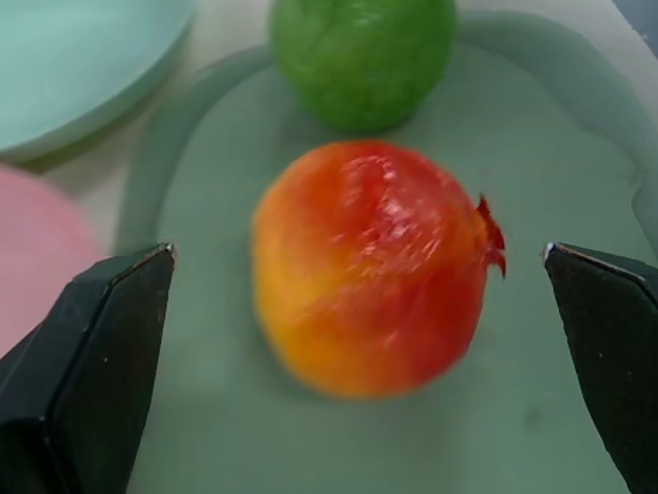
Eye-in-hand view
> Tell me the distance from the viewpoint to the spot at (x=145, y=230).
21.7 centimeters
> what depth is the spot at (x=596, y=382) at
9.0 centimeters
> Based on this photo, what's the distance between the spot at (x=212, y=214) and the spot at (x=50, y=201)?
6.3 centimeters
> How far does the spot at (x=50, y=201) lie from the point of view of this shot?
21.2 centimeters
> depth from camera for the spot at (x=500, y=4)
27.1 centimeters
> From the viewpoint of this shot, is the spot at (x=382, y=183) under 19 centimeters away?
yep
